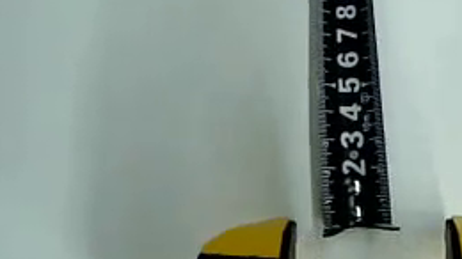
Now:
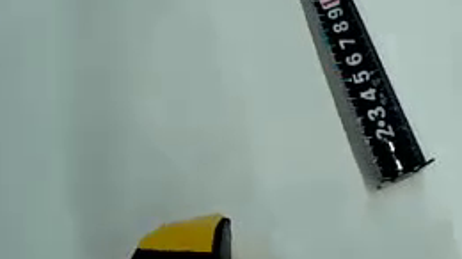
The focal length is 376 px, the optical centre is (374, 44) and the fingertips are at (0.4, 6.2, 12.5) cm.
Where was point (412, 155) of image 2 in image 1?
[377, 206]
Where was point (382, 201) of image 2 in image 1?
[327, 245]
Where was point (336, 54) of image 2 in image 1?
[328, 46]
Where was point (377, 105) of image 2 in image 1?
[356, 129]
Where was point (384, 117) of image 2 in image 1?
[360, 148]
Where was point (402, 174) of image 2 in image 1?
[356, 227]
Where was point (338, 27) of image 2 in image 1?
[342, 11]
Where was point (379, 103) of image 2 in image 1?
[359, 127]
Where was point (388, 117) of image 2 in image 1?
[364, 149]
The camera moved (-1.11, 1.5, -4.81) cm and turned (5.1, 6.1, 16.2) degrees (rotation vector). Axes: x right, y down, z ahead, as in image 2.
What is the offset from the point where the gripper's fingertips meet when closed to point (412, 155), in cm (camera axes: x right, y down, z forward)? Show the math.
Match in image 1: (377, 206)
Lens distortion: large, but it mostly cancels out here
Corrected for the turn = (377, 206) rotated by (-5.1, -6.1, -16.2) degrees = (389, 245)
Shift in y = 245 - 155 = 90 px
Pixels from centre = 245 - 44 = 201 px
Depth = (focal length × move down - pixels from centre × move ahead) / shift = (376 × 1.5 - 201 × (-4.81)) / 90 = (564 - (-966.81)) / 90 = 1530.81 / 90 = 17.0 cm
Right of the camera ≈ 1.7 cm
Down from the camera ≈ 5.2 cm
From the fingertips = (right, down, depth) - fingertips = (1.7, 5.2, 17.0) - (0.4, 6.2, 12.5) = (1.3, -1.0, 4.5) cm
Between the fingers? no
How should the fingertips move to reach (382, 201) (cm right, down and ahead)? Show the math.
Match in image 1: (327, 245)
Lens distortion: too large to triangulate
Depth by eye ≈ 16.4 cm
Right of the camera ≈ 0.4 cm
Down from the camera ≈ 7.3 cm
From the fingertips = (right, down, depth) - fingertips = (0.4, 7.3, 16.4) - (0.4, 6.2, 12.5) = (0.0, 1.1, 3.9) cm
Between the fingers? no
